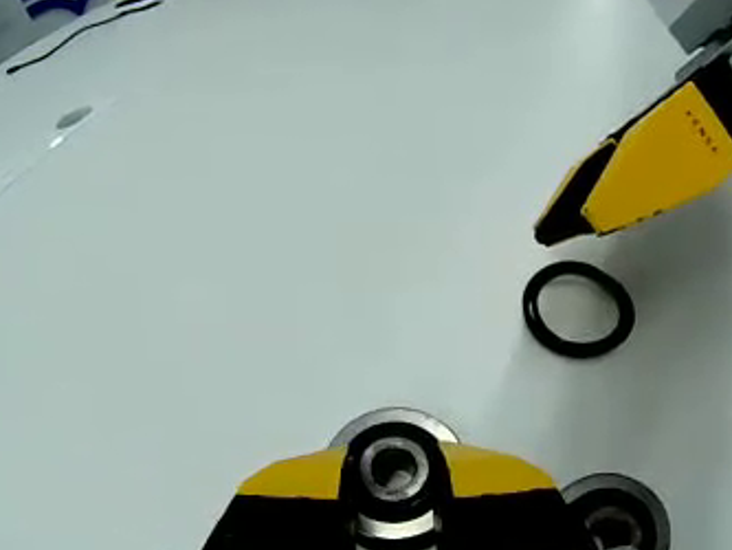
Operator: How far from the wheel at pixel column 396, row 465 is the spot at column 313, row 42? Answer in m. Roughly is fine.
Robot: Around 0.38m.
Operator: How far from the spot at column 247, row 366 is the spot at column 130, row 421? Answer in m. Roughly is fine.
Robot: Around 0.05m.
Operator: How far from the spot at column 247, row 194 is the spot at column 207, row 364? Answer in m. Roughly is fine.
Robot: Around 0.11m.
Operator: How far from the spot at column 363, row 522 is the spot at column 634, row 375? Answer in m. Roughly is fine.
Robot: Around 0.11m.
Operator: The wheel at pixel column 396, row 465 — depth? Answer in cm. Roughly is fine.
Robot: Around 13cm.
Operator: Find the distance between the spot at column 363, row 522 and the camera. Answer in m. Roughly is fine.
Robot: Around 0.12m.
